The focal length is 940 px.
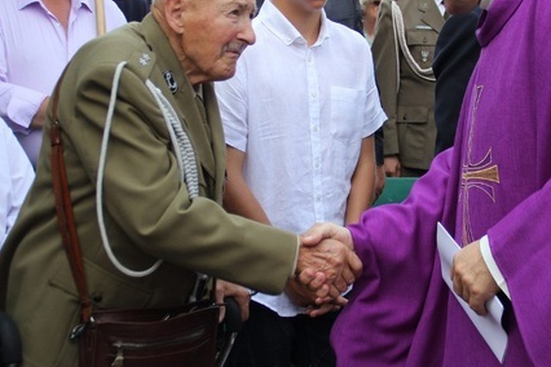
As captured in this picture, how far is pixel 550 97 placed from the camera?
7.26 feet

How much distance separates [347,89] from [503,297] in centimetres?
158

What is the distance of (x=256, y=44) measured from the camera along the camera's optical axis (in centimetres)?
363

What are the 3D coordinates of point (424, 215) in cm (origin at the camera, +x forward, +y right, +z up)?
(300, 48, -10)

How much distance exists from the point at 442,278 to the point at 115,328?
965 millimetres

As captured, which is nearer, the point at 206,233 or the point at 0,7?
the point at 206,233

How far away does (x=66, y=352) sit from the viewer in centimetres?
258

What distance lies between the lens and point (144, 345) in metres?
2.56

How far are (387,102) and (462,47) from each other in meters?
1.15

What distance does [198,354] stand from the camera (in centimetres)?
271

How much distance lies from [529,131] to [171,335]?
43.7 inches

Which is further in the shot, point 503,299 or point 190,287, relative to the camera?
point 190,287

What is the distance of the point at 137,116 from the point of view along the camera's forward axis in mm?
2482

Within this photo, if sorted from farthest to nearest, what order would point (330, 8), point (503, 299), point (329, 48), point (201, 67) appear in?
1. point (330, 8)
2. point (329, 48)
3. point (201, 67)
4. point (503, 299)

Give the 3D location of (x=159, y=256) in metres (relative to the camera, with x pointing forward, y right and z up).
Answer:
(2.52, -0.31, -0.19)

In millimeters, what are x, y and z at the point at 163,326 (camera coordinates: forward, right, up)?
(2588, -305, -389)

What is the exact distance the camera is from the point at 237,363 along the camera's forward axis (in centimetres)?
374

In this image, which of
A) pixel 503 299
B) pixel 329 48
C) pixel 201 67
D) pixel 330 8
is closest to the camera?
pixel 503 299

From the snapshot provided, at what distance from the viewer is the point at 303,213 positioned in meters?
3.67

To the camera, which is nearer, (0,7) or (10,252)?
(10,252)

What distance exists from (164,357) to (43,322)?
1.13 ft

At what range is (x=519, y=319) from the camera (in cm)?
219

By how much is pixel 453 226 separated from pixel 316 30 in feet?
4.22
